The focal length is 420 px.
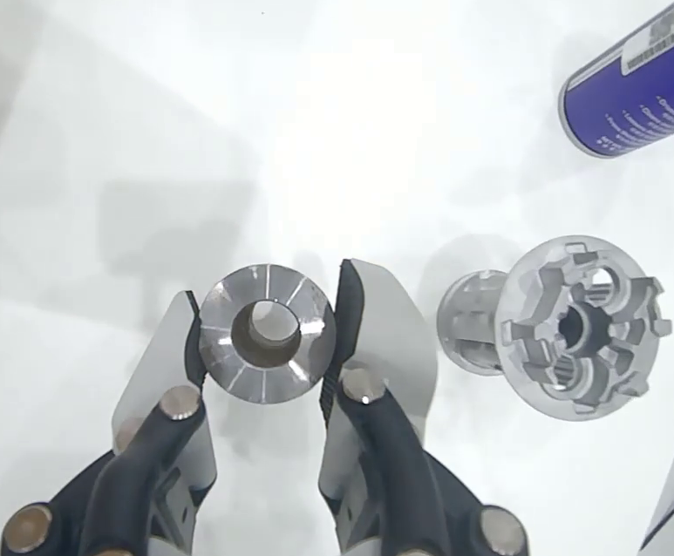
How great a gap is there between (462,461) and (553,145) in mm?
146

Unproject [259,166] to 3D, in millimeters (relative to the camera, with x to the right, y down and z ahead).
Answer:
(-34, -45, 173)

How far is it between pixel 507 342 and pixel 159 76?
0.166 metres

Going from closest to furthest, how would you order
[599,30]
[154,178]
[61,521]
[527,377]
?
[61,521]
[527,377]
[154,178]
[599,30]

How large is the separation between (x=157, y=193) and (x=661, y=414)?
9.74 inches

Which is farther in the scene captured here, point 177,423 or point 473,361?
point 473,361

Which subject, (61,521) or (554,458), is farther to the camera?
(554,458)

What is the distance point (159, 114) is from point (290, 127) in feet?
0.181

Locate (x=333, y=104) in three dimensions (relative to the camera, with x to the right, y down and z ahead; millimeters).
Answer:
(-3, -73, 180)

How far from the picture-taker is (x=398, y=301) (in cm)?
10.6

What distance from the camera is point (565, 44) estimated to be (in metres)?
0.201

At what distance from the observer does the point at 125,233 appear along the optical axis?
0.533ft

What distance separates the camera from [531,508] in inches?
7.59

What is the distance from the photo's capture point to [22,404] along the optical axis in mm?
153

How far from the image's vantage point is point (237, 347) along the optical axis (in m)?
0.105

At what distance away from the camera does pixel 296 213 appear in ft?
0.577

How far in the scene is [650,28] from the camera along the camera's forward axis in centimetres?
15.6
